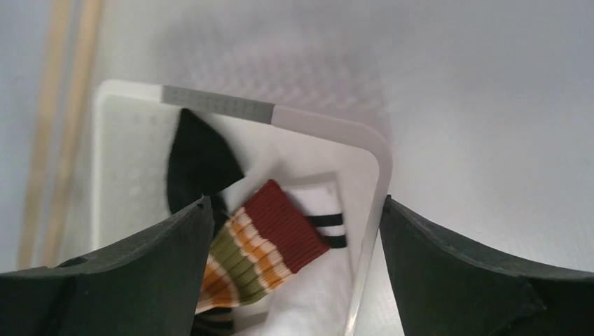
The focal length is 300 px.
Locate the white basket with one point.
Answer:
(329, 127)

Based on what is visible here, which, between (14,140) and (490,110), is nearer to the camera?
(490,110)

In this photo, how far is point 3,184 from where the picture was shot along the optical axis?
1.420 ft

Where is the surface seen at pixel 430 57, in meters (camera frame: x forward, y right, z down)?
(0.203, 0.088, -0.075)

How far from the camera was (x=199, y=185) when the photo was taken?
26.0 centimetres

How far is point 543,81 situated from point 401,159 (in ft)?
0.313

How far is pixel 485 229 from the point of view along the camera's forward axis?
0.203 m

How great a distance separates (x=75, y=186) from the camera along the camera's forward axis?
0.370 m

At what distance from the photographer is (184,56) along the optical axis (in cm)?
28.0

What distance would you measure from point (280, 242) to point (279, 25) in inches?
6.78

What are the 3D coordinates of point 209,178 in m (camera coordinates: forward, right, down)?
(0.257, -0.076, 0.008)

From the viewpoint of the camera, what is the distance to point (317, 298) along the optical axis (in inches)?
9.32

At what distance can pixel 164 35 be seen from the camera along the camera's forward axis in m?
0.286

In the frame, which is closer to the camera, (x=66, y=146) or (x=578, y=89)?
(x=578, y=89)

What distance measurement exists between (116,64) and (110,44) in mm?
22

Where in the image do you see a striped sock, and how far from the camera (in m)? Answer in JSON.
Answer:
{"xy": [270, 241], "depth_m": 0.238}

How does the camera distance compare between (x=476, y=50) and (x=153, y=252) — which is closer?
(x=153, y=252)

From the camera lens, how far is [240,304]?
0.256 metres

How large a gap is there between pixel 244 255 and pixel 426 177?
0.509 feet
